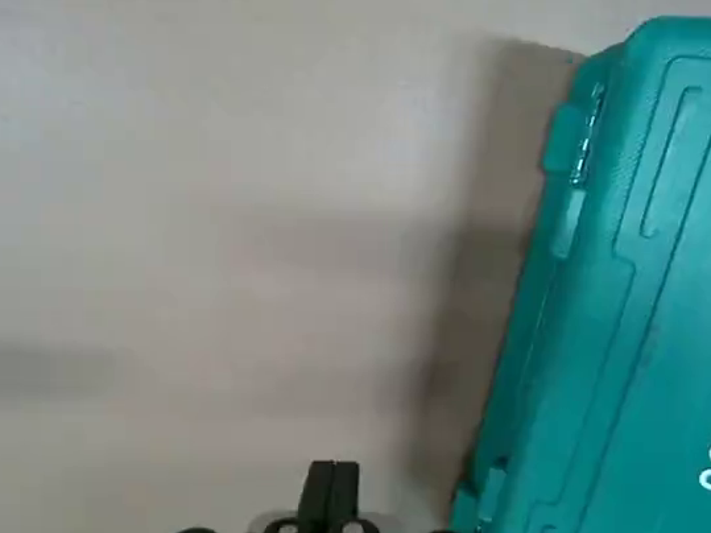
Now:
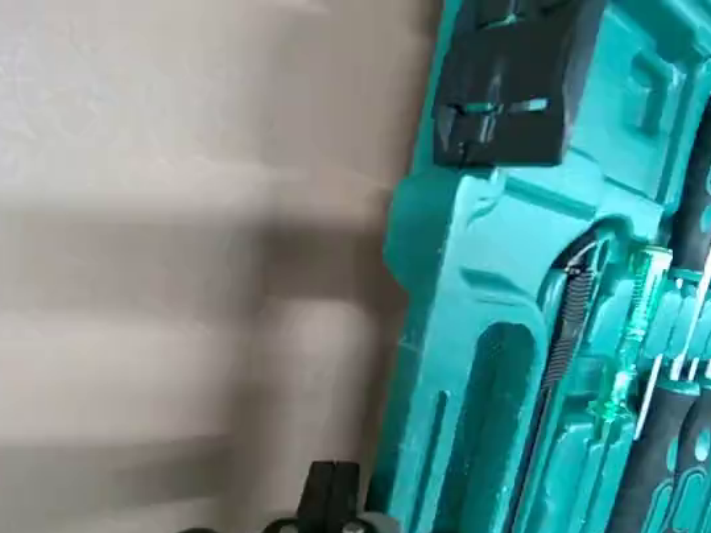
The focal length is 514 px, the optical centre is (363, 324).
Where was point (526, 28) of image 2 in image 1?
out of view
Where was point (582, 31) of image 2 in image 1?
out of view
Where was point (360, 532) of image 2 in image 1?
on the gripper
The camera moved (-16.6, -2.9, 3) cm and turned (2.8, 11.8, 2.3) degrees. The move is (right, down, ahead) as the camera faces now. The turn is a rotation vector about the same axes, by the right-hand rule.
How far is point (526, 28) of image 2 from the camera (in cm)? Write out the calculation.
In image 1: out of view, so can't triangulate
Estimated depth ≈ 11.5 cm
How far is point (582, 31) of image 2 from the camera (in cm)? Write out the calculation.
In image 1: out of view, so can't triangulate
Estimated depth ≈ 10.9 cm
